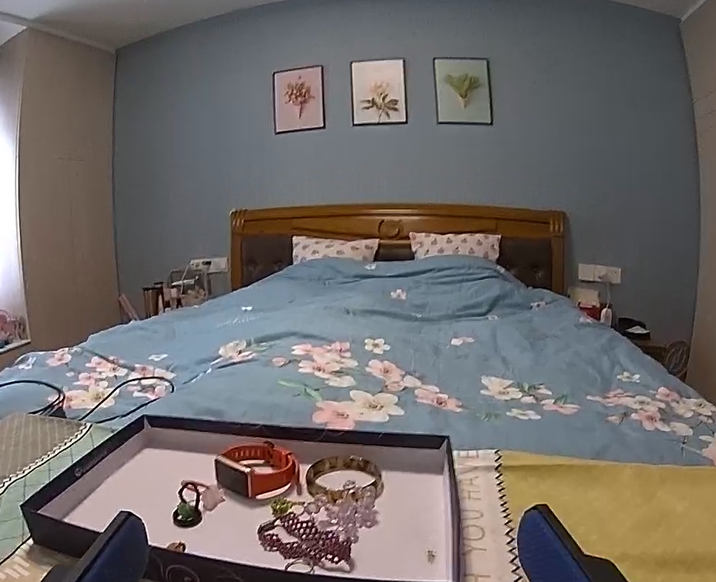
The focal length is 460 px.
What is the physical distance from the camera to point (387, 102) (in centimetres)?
235.5

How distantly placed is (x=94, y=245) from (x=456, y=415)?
8.871ft

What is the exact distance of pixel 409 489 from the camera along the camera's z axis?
1.103 ft

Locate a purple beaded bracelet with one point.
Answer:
(306, 537)

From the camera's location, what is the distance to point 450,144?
2.32 metres

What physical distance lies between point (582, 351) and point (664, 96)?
1.97 metres

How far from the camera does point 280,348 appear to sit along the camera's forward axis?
914 millimetres

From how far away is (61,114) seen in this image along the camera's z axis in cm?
223.5

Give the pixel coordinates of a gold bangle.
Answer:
[344,476]

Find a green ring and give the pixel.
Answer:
[186,517]

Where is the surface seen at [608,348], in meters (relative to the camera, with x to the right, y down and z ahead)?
(0.686, 0.124, 1.118)

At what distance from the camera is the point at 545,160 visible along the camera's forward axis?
222.2 cm

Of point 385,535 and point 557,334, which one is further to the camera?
point 557,334

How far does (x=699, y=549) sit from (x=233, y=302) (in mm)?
1687

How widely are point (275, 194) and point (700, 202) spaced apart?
2.42 m

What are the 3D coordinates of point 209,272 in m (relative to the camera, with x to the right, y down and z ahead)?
(-0.885, -0.130, 2.664)

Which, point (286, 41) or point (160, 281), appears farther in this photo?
point (160, 281)

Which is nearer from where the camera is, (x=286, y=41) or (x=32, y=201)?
(x=32, y=201)

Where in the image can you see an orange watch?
[257, 470]

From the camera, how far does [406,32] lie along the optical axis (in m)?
2.28

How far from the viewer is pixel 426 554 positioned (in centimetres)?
25.6
